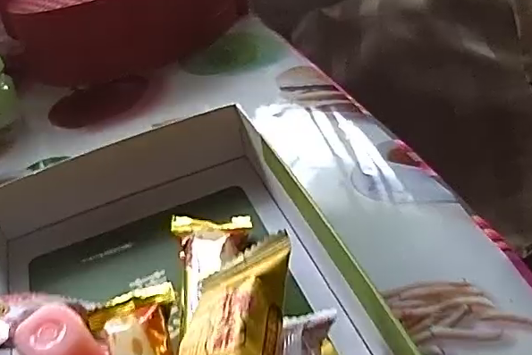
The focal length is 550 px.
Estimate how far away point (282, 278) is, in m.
0.179
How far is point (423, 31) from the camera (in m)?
0.538
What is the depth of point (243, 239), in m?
0.240
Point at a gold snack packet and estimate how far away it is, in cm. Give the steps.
Position in the image: (231, 334)
Edges: (181, 344), (278, 349)
Apparent span = sqrt((278 - 181)**2 + (349 - 344)**2) = 97 px
Actual span ~ 2.9 cm
Distance = focal length * actual span / apparent span = 550 * 2.9 / 97 = 16.4 cm
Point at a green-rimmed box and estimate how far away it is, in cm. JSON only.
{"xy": [81, 225], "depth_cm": 28.7}
